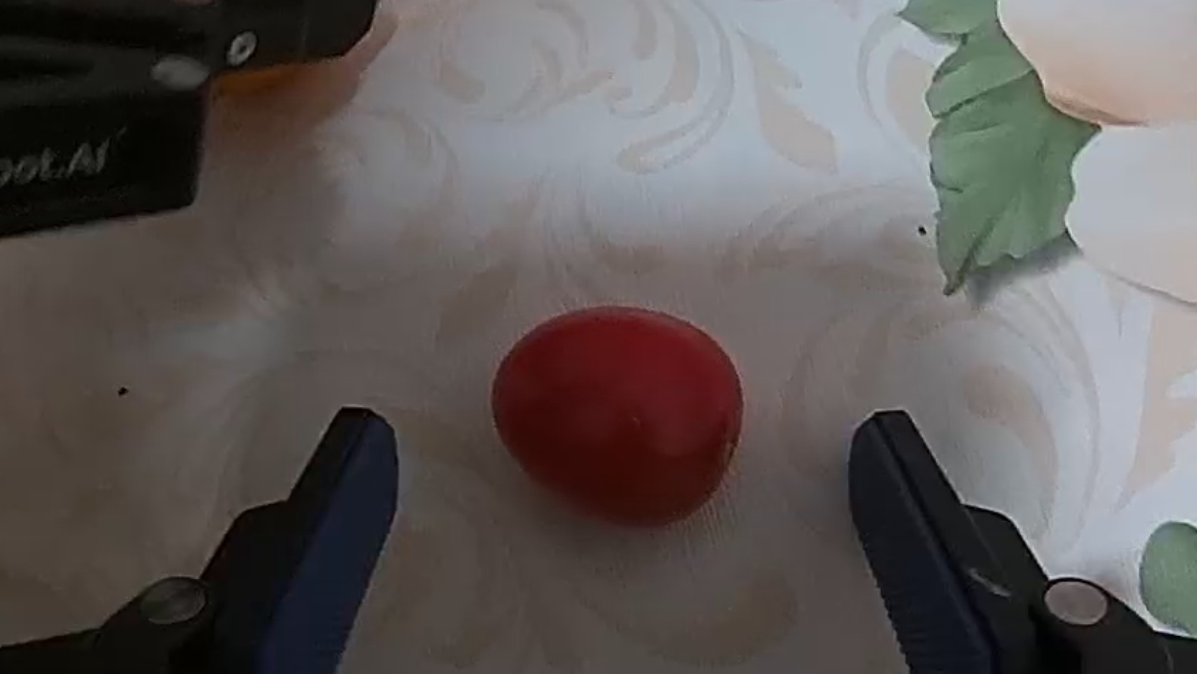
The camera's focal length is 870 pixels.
the small red fruit aperture needed (inches): 1.3
